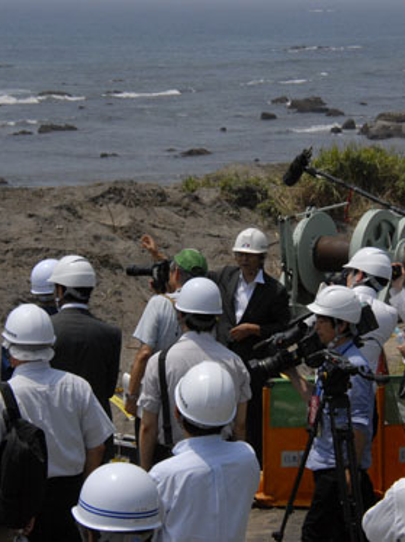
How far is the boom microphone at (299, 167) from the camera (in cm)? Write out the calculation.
Edge pixels: (311, 150), (284, 184)
Real size across the line of sight ≈ 38.9 cm
Size in the image = √((311 - 284)² + (184 - 150)²) = 43 px
Focal length ≈ 1110 px
Depth = focal length × real size / size in the image = 1110 × 38.9 / 43 = 1004.2 cm
